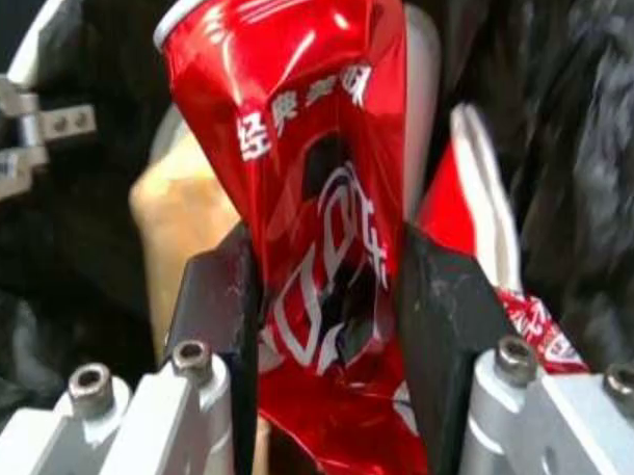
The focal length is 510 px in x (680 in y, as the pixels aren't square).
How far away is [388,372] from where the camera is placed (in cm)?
12.5

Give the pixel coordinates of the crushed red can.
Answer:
(298, 141)

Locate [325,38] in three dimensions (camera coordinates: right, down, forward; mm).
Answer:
(2, -28, 96)

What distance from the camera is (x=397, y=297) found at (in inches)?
4.65

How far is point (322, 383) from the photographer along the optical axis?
0.122m

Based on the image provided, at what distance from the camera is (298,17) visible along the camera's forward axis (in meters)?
0.095

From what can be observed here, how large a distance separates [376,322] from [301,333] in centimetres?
1.8

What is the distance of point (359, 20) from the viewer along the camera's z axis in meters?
0.099

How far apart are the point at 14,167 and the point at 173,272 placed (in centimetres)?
7.1

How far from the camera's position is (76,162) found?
0.233m

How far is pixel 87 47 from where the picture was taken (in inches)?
8.98

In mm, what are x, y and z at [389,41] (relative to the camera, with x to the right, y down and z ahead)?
(14, -30, 104)

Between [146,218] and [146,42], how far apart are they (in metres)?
0.075

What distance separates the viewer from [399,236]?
0.115m

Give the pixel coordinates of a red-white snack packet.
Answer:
(476, 203)

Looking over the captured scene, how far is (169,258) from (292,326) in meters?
0.102
